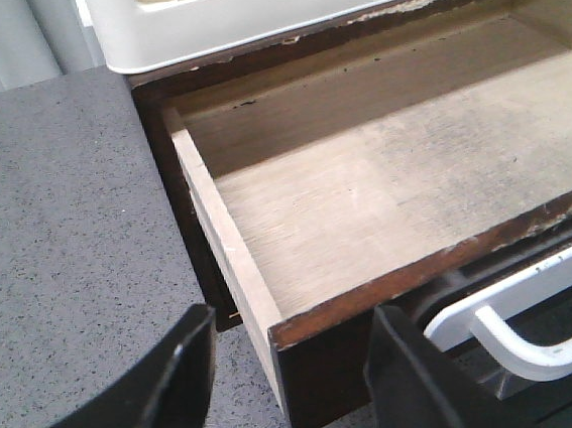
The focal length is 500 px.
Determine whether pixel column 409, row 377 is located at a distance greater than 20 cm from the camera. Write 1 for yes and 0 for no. 0
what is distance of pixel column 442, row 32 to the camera ~41.1 cm
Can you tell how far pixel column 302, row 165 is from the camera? ~32.8 cm
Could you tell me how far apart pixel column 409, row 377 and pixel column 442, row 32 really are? ~38.9 cm
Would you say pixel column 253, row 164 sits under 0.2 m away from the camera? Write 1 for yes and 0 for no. 0
